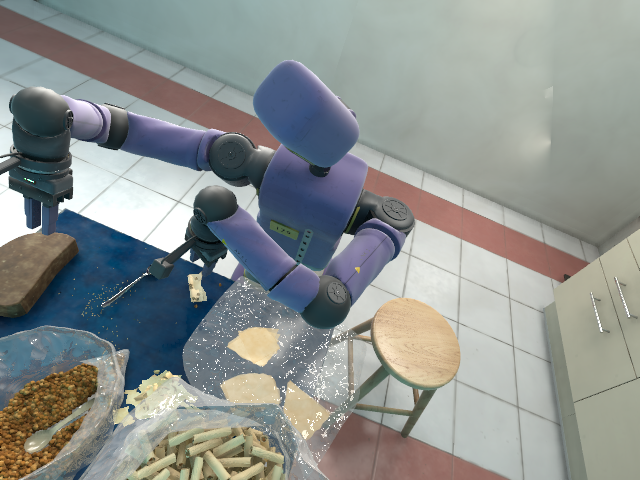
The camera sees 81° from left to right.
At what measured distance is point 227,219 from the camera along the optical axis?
548 millimetres

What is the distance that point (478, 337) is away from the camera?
1783mm

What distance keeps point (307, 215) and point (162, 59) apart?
7.863ft

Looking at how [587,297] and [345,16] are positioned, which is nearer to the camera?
[587,297]

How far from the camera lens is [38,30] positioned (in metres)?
2.320

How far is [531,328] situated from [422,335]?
3.604ft

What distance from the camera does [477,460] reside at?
1411mm

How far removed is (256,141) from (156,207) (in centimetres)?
77.5

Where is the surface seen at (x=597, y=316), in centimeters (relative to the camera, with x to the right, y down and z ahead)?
(113.6, 31.3, 152.4)

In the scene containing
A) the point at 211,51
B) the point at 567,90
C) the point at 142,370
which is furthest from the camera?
the point at 211,51

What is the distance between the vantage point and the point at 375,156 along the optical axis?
8.202 ft

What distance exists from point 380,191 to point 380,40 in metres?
0.839

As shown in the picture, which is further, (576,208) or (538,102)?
(576,208)

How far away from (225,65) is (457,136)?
1560mm

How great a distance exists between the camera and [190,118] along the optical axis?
7.221ft

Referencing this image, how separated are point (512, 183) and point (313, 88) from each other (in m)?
2.330

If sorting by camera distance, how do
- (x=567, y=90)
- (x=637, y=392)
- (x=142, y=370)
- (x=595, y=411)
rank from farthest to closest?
1. (x=567, y=90)
2. (x=595, y=411)
3. (x=637, y=392)
4. (x=142, y=370)

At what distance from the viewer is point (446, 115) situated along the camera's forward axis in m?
2.249

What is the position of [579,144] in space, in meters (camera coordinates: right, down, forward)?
(1.494, -0.550, 2.144)

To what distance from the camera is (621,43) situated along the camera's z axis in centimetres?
177.8

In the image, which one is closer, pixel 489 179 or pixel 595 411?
pixel 595 411

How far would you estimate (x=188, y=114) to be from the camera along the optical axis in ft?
7.281

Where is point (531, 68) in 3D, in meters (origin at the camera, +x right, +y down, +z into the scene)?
(1.110, -0.900, 1.955)
